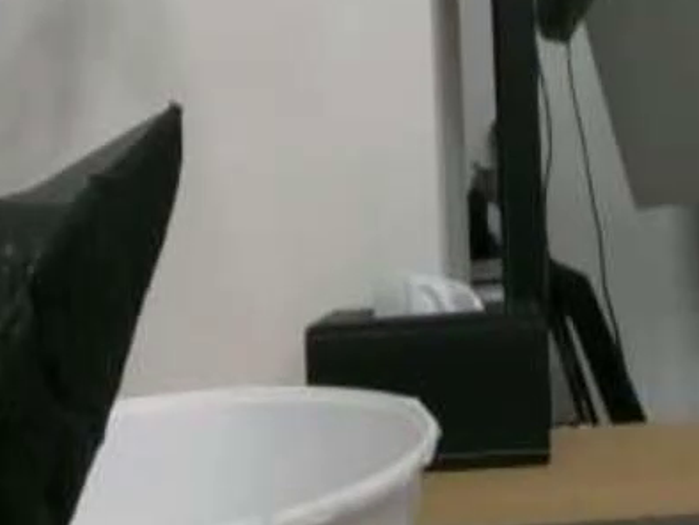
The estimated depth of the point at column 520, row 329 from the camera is 70.1 cm.
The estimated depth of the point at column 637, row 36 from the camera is 183.7 cm.
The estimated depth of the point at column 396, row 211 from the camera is 84.1 cm.
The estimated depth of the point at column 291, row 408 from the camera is 46.9 cm.
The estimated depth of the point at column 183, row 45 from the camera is 87.3 cm.
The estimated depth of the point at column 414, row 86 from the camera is 83.6 cm.
